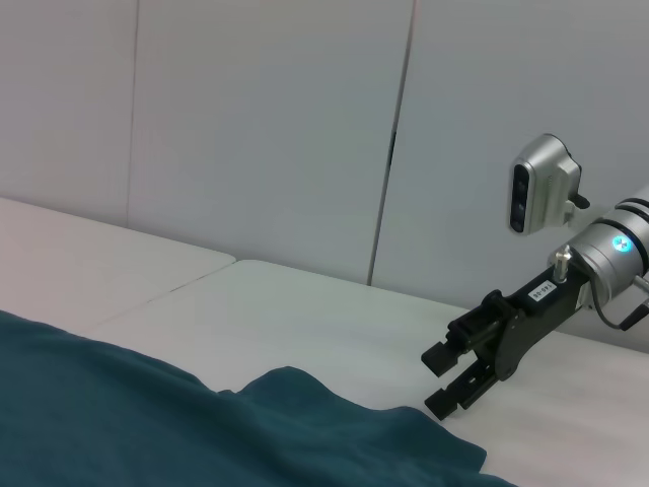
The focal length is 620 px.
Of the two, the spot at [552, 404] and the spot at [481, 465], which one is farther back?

the spot at [552, 404]

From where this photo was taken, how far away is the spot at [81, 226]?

approx. 900 mm

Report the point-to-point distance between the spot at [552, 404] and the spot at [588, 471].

approx. 101 mm

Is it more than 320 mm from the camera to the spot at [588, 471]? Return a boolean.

true

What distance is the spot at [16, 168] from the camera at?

approx. 975 mm

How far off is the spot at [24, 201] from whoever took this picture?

approx. 981 mm

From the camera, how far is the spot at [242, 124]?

approx. 836 mm

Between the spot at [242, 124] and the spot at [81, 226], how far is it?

approx. 284 mm

